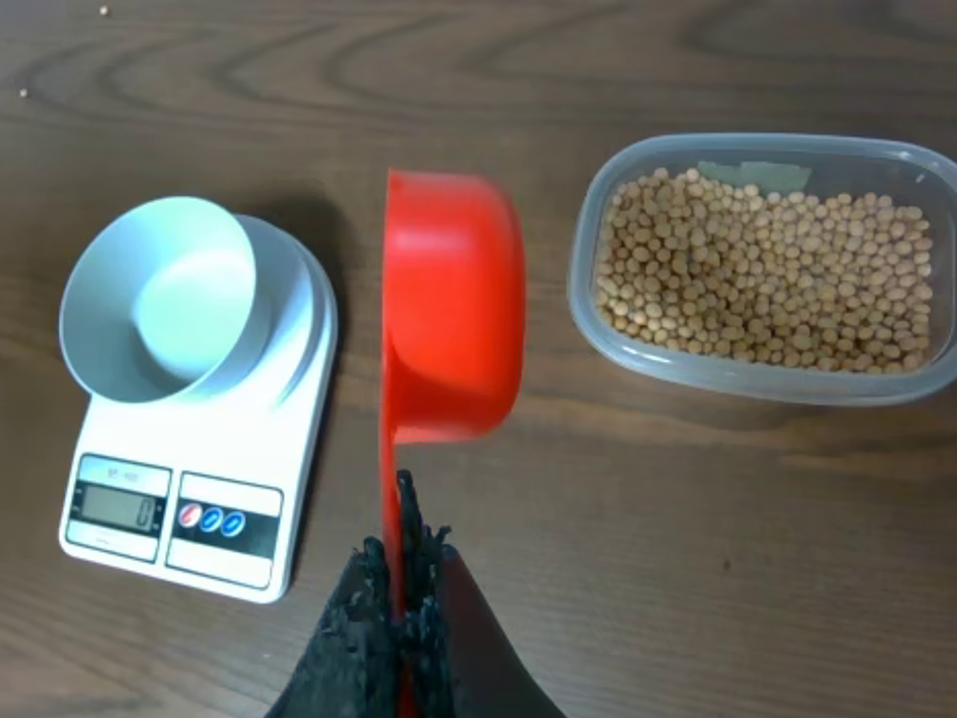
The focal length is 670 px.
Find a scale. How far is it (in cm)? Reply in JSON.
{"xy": [189, 479], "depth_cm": 38.5}
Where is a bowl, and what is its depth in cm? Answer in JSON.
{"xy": [861, 164], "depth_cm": 29.1}
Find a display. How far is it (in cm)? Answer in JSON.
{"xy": [111, 508], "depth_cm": 39.8}
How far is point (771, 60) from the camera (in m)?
0.386
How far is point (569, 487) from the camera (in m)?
0.346
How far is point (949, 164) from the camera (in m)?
0.271
